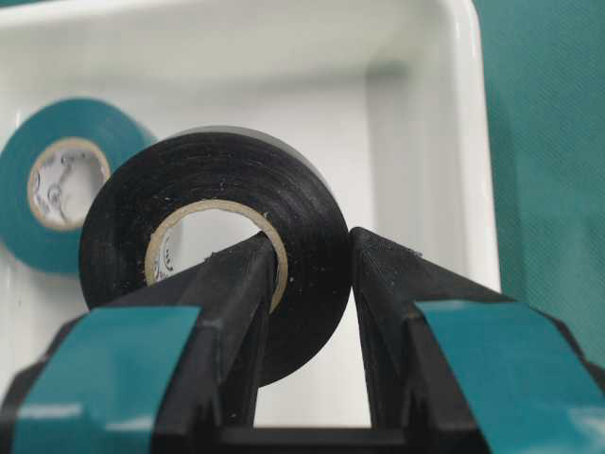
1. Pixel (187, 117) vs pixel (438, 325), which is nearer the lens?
Pixel (438, 325).
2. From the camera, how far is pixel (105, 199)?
0.141 m.
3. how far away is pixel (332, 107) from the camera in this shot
0.239 m.
